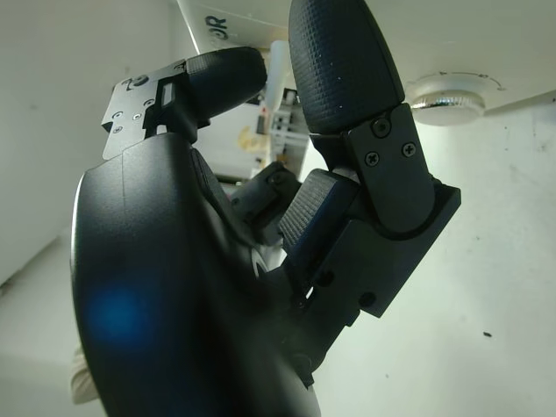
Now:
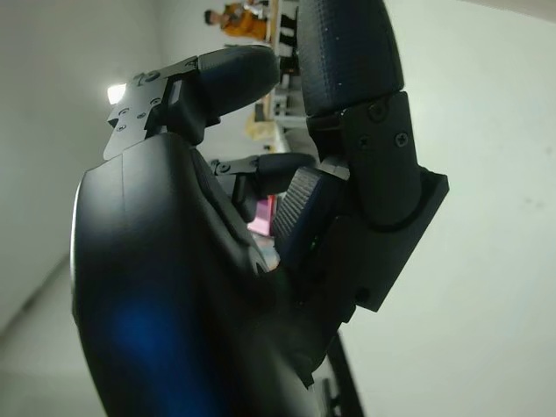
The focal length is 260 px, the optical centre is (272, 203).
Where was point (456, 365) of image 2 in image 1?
[336, 382]
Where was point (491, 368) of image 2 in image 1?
[353, 387]
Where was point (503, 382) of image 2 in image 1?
[359, 401]
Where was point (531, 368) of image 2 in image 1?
[374, 390]
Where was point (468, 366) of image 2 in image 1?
[342, 383]
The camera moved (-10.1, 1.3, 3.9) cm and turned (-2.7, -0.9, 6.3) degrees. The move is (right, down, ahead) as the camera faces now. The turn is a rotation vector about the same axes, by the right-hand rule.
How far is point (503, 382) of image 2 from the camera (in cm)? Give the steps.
Match in image 1: (359, 401)
Lens distortion: too large to triangulate
Estimated depth ≈ 23.2 cm
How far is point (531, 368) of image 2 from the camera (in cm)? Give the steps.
Match in image 1: (374, 390)
Lens distortion: too large to triangulate
Estimated depth ≈ 20.8 cm
